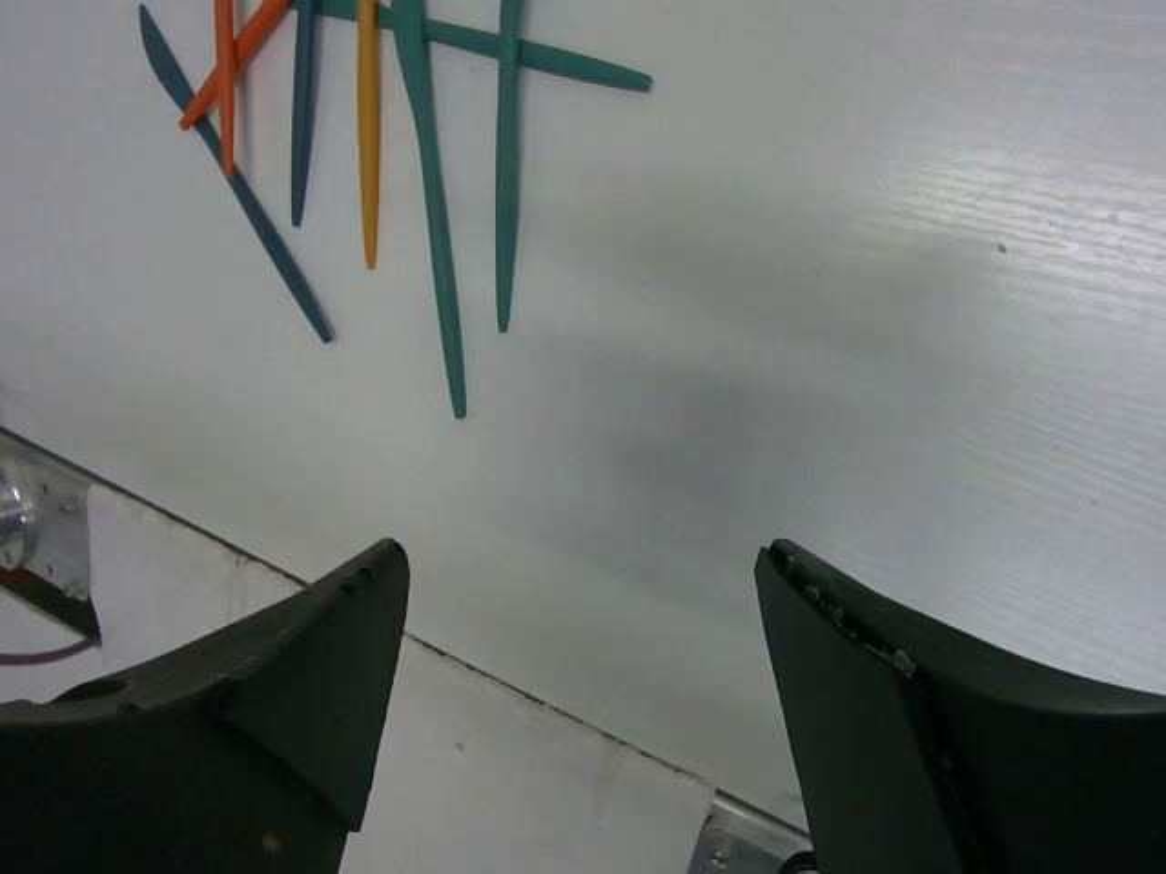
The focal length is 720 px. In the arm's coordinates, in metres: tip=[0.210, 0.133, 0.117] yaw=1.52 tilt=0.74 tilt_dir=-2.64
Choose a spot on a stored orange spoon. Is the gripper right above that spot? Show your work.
Stored orange spoon: pixel (252, 28)
Where the gripper would land: (738, 431)
Offset right in the image: about -0.218 m
Offset up in the image: about 0.164 m
Image right, in the arm's axes = (cos(yaw), sin(yaw)) = (cos(1.52), sin(1.52)) = (0.051, 0.999)
Image up, in the arm's axes = (-sin(yaw), cos(yaw)) = (-0.999, 0.051)
Move = offset right * image right + offset up * image up = -0.218 * (0.051, 0.999) + 0.164 * (-0.999, 0.051) = (-0.175, -0.209) m
New position = tip + move = (0.210, 0.133) + (-0.175, -0.209) = (0.035, -0.076) m
Distance to move = sqrt((-0.175)^2 + (-0.209)^2) = 0.273 m
Lined up (within 0.02 m)? 0.273 >= 0.02, so no
